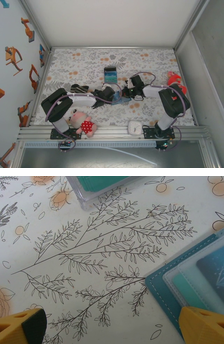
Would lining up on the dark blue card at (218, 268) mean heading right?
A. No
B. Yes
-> B. Yes
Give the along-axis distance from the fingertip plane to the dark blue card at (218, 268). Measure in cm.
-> 1.1 cm
